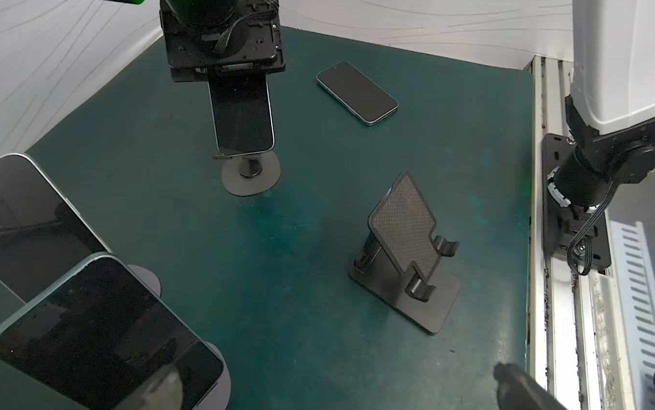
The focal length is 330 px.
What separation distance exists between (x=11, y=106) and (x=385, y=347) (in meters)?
0.601

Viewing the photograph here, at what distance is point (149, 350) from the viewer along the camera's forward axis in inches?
9.17

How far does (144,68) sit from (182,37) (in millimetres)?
382

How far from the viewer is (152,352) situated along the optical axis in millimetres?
235

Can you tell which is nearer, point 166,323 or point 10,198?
point 166,323

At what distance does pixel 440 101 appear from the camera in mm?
535

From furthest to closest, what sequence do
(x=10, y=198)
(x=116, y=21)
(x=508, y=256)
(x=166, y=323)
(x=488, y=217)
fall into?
(x=116, y=21) > (x=488, y=217) > (x=508, y=256) > (x=10, y=198) > (x=166, y=323)

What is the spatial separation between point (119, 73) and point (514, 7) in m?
0.712

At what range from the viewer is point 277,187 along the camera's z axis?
449 mm

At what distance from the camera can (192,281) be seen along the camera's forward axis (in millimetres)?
380

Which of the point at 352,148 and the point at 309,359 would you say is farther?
the point at 352,148

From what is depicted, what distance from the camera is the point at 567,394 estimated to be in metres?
0.303

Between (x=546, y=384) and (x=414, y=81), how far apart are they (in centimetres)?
44.8

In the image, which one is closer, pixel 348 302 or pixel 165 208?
pixel 348 302

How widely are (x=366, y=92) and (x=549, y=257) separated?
35.0cm

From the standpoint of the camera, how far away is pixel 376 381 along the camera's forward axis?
12.46 inches

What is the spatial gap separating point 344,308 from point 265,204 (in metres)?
0.166

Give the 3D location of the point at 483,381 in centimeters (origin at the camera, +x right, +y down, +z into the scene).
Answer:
(15.1, 15.9, 31.2)

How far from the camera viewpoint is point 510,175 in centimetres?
44.6

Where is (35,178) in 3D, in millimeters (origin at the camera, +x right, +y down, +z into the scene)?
(-229, -19, 264)

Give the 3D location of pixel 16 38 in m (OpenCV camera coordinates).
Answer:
(-0.436, -0.219, 0.470)

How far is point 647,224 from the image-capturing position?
0.395 meters

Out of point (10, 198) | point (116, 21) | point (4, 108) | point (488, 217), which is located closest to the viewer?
point (10, 198)
